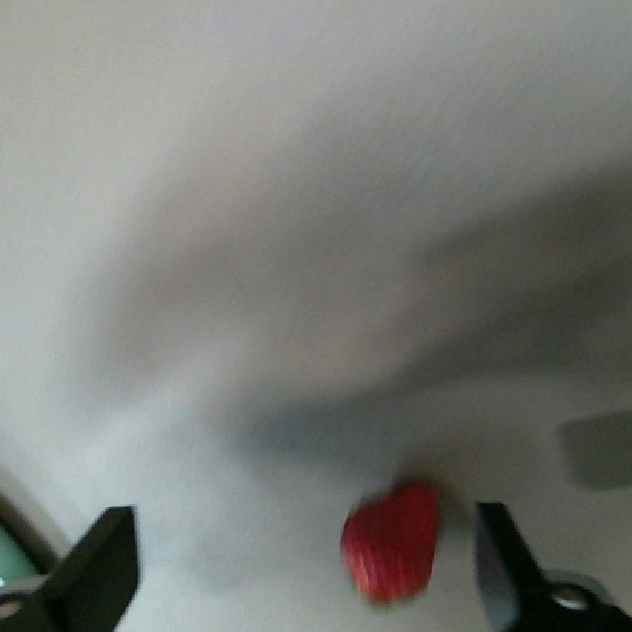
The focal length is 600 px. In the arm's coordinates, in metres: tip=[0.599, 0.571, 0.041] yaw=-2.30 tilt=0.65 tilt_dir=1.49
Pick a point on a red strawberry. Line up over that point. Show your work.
Red strawberry: pixel (392, 532)
Spot straight below the gripper: (370, 440)
Gap right in the image ≈ 0.018 m
Gap up in the image ≈ -0.012 m
Image right, in the arm's axes = (cos(yaw), sin(yaw)) = (cos(-2.30), sin(-2.30)) = (-0.666, -0.746)
Image up, in the arm's axes = (-sin(yaw), cos(yaw)) = (0.746, -0.666)
Move = gap right × image right + gap up × image up = 0.018 × (-0.666, -0.746) + (-0.012) × (0.746, -0.666) = (-0.021, -0.005) m
New position = tip + move = (0.599, 0.571) + (-0.021, -0.005) = (0.578, 0.566) m
Distance to move = √((-0.021)² + (-0.005)²) = 0.022 m
Lined up to begin with (within 0.02 m)? 0.022 ≥ 0.02, so no
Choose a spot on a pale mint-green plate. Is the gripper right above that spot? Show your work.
Pale mint-green plate: pixel (6, 566)
Spot straight below the gripper: (370, 440)
Gap right in the image ≈ -0.246 m
Gap up in the image ≈ -0.193 m
Image right, in the arm's axes = (cos(yaw), sin(yaw)) = (cos(-2.30), sin(-2.30)) = (-0.666, -0.746)
Image up, in the arm's axes = (-sin(yaw), cos(yaw)) = (0.746, -0.666)
Move = gap right × image right + gap up × image up = -0.246 × (-0.666, -0.746) + (-0.193) × (0.746, -0.666) = (0.020, 0.312) m
New position = tip + move = (0.599, 0.571) + (0.020, 0.312) = (0.619, 0.883) m
Distance to move = √(0.020² + 0.312²) = 0.313 m
Lined up (within 0.02 m)? 0.313 ≥ 0.02, so no
